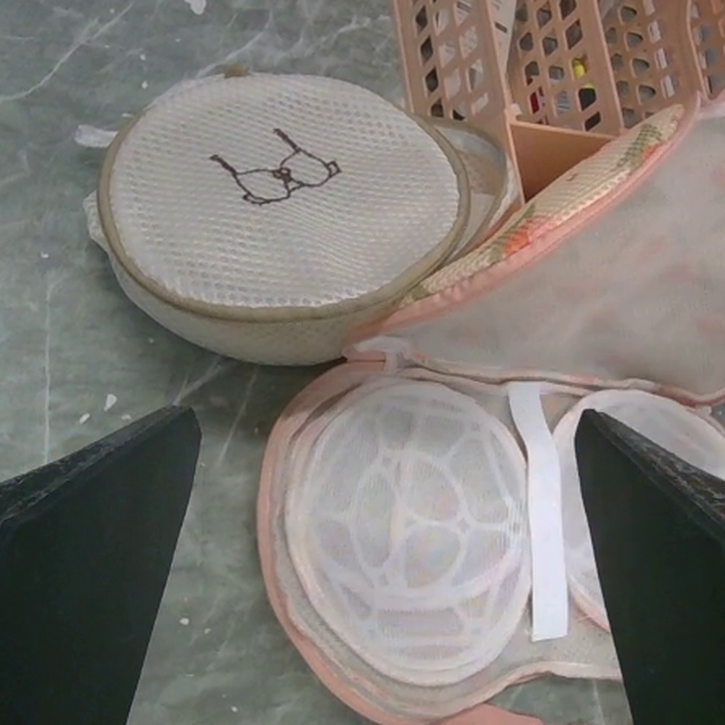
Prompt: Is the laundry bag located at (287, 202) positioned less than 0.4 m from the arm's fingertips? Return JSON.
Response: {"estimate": true}

